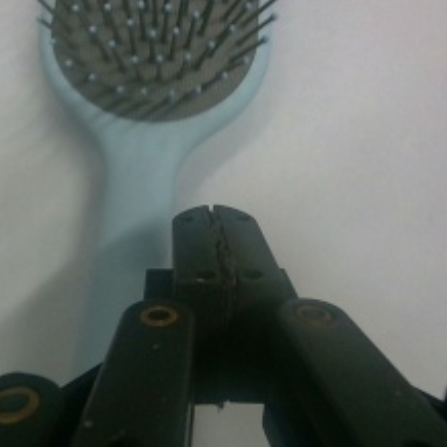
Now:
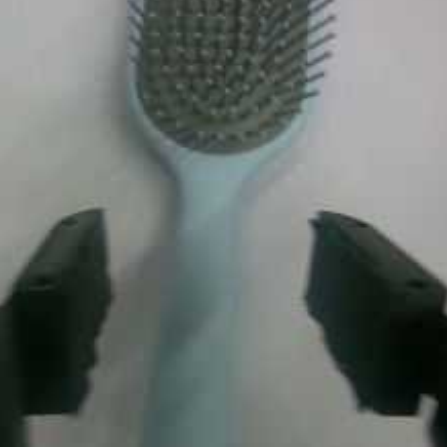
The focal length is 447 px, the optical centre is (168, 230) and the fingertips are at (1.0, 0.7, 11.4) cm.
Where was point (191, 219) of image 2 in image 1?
[118, 202]
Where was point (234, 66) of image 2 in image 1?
[165, 9]
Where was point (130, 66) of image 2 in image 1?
[45, 13]
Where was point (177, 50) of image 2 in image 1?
out of view
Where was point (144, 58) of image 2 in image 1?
[61, 6]
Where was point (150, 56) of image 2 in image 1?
[68, 3]
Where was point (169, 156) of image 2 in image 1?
[92, 126]
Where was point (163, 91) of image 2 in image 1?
[82, 45]
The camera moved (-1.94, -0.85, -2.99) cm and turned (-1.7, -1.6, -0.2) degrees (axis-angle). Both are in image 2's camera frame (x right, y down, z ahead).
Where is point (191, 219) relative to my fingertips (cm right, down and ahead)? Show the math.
In image 1: (118, 202)
Lens distortion: small
Corrected for the turn = (118, 202) rotated by (1.7, 1.6, 0.2) degrees = (131, 189)
Shift in x = 131 - 191 = -60 px
Pixels from centre = 131 - 168 = -37 px
Depth = (focal length * move right - pixels from centre * move ahead) / shift = (447 * (-1.94) - (-37) * (-2.99)) / (-60) = (-867.18 - 110.63) / (-60) = -977.81 / (-60) = 16.3 cm
Right of the camera = (x - centre x) * depth / focal length = (191 - 168) * 16.3 / 447 = 0.8 cm
Down from the camera = (y - centre y) * depth / focal length = (219 - 230) * 16.3 / 447 = -0.4 cm
Offset = (right, down, depth) - fingertips = (0.8, -0.4, 16.3) - (1.0, 0.7, 11.4) = (-0.2, -1.1, 4.9) cm
If I closed now, would that point be between the fingertips? no
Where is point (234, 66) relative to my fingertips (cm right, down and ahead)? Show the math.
In image 1: (165, 9)
Lens distortion: small
Corrected for the turn = (165, 9) rotated by (1.7, 1.6, 0.2) degrees = (178, -8)
Shift in y = -8 - 66 = -74 px
Pixels from centre = -8 - 230 = -238 px
Depth = (focal length * move down - pixels from centre * move ahead) / shift = (447 * (-0.85) - (-238) * (-2.99)) / (-74) = (-379.95 - 711.62) / (-74) = -1091.57 / (-74) = 14.8 cm
Right of the camera = (x - centre x) * depth / focal length = (234 - 168) * 14.8 / 447 = 2.2 cm
Down from the camera = (y - centre y) * depth / focal length = (66 - 230) * 14.8 / 447 = -5.4 cm
Offset = (right, down, depth) - fingertips = (2.2, -5.4, 14.8) - (1.0, 0.7, 11.4) = (1.2, -6.1, 3.4) cm
If I closed now, would that point be between the fingertips? no
